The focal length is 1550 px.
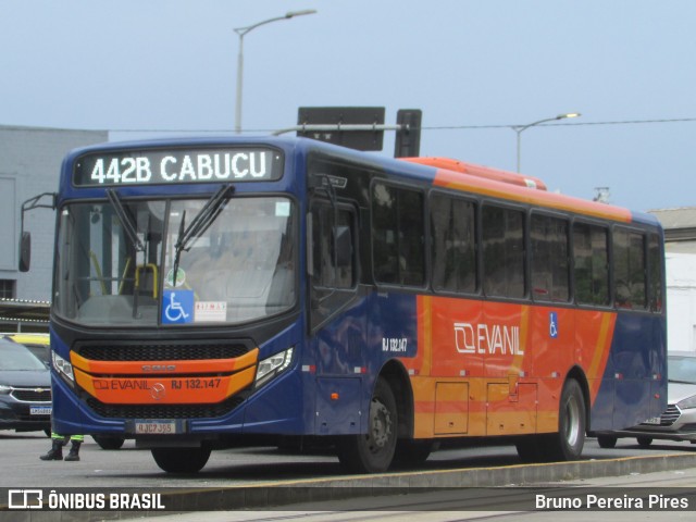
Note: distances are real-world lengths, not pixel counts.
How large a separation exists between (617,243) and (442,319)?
5311 mm

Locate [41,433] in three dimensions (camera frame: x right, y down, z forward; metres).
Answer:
(-5.82, 3.28, 29.45)

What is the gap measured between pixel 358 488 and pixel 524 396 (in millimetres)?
5608

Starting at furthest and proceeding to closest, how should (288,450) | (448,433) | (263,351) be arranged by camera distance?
1. (288,450)
2. (448,433)
3. (263,351)

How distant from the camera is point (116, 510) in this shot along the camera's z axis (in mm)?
11461

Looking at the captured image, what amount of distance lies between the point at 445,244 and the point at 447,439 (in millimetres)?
2281

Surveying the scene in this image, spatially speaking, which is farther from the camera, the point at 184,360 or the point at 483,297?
the point at 483,297

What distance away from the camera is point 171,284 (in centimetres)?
1451

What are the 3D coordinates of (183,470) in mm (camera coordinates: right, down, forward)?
(-1753, 2227, 16484)

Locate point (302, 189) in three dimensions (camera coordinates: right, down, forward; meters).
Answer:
(-0.42, -0.67, 14.54)

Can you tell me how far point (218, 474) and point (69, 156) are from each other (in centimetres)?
370

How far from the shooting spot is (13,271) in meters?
55.4

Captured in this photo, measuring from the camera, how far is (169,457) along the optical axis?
16.4 metres

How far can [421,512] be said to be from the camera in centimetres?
1265

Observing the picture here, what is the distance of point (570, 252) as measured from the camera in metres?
20.2

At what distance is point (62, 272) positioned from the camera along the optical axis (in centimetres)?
1507

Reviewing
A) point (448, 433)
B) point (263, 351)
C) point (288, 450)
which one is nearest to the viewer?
point (263, 351)

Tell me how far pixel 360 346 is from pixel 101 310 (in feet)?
8.42

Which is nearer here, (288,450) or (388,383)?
(388,383)

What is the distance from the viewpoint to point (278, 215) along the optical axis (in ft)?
47.4

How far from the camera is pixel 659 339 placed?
22.9 meters

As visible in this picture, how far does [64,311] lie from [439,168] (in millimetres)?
5198
